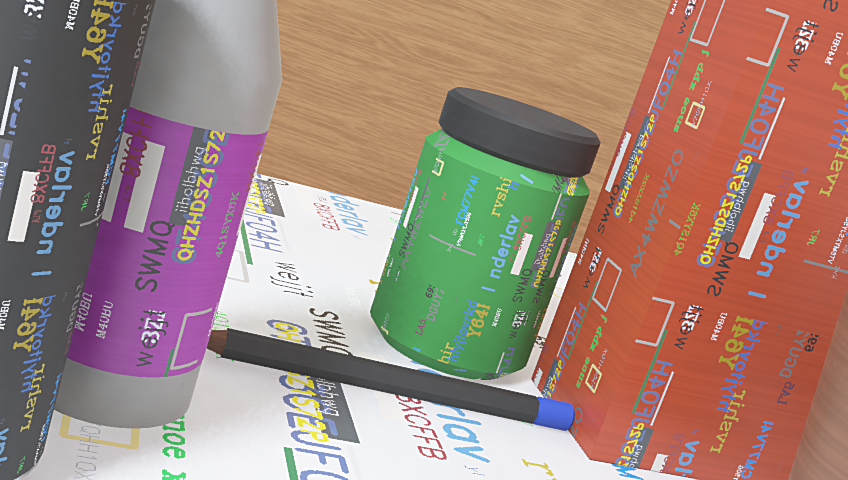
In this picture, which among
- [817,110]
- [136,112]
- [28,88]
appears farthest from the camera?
[817,110]

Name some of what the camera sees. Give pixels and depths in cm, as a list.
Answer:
- jar (483,235): 36.7 cm

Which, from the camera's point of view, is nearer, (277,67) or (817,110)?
(277,67)

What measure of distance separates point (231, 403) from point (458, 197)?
107 millimetres

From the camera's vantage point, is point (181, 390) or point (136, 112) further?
point (181, 390)

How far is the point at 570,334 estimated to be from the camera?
0.384m

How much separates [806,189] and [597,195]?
2689 mm

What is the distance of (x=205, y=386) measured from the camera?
31.7 cm

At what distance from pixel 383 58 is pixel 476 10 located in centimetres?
28.9

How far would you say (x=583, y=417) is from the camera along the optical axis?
1.188ft

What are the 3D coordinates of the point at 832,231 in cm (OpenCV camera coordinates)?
(13.1, -0.3, 34.6)

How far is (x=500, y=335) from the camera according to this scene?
380 mm

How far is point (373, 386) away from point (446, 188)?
7.3 centimetres

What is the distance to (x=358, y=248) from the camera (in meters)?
0.503

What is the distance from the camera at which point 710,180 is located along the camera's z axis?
0.329m

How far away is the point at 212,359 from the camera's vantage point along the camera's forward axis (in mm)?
336

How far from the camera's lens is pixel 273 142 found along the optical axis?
3094 millimetres

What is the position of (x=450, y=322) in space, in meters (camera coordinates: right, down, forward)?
(0.009, 0.029, 0.376)
